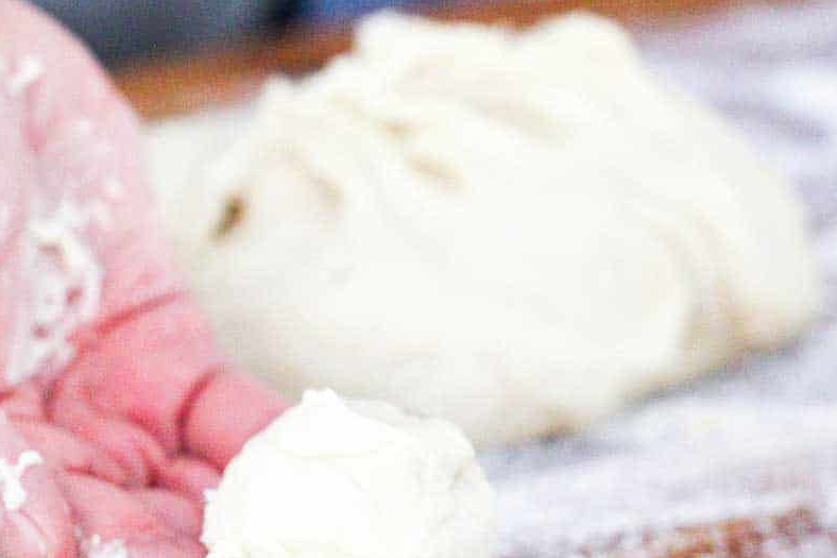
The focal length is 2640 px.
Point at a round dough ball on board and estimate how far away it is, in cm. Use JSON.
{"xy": [353, 521], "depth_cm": 50.2}
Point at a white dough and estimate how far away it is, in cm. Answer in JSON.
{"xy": [482, 227], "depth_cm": 66.1}
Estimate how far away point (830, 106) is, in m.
0.85
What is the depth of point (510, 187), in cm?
67.0
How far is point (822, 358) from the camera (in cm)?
70.0
